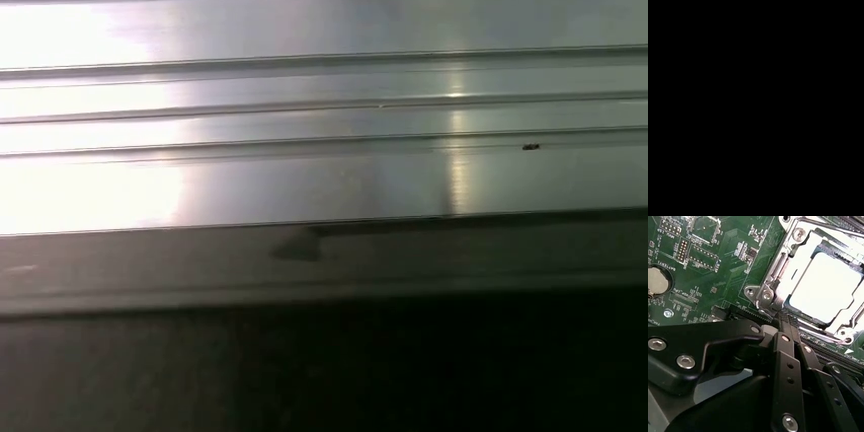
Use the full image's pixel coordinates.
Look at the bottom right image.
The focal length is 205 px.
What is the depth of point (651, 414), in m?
0.068
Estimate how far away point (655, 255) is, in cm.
14.4
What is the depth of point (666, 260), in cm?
14.6
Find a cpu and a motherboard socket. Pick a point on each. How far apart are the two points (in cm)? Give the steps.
Cpu: pixel (823, 288), depth ~ 14.7 cm
Motherboard socket: pixel (774, 277), depth ~ 14.6 cm
Difference across the image ~ 3.6 cm
Depth difference = 14.7 - 14.6 = 0.1 cm
Straight-line distance = sqrt(difference across the image**2 + depth difference**2) = sqrt(3.6**2 + 0.1**2) = 3.6 cm
